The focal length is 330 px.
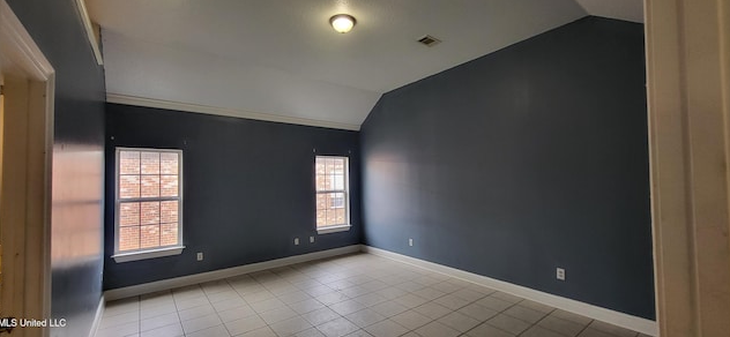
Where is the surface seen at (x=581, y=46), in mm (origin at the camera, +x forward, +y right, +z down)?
(3265, 2174, -1223)

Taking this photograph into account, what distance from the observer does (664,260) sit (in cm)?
41

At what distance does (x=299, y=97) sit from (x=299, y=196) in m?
1.66

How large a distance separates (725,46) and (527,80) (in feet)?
12.4

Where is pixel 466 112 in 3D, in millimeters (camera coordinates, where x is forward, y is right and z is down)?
(4383, 1360, -753)

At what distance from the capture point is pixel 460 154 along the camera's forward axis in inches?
175

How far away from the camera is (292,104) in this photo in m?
5.21

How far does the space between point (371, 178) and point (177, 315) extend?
11.8 ft

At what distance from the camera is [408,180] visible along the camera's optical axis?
5.24m

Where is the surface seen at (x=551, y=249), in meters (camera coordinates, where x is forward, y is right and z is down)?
(3.50, 2.00, 0.87)

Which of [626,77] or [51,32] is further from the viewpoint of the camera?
[626,77]

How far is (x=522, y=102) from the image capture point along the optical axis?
3760 millimetres

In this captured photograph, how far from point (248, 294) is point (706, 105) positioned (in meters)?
4.38

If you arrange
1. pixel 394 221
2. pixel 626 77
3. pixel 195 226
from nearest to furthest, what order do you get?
1. pixel 626 77
2. pixel 195 226
3. pixel 394 221

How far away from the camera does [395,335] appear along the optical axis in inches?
117

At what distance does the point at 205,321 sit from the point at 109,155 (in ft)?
7.68

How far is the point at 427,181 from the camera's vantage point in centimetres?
490

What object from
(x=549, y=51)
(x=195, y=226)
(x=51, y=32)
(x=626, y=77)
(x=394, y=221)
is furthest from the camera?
(x=394, y=221)

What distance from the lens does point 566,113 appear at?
3.40 metres

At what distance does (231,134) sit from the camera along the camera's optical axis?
4.91 meters

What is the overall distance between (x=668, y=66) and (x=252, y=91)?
4816mm

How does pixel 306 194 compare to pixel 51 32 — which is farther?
pixel 306 194

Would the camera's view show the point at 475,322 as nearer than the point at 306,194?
Yes
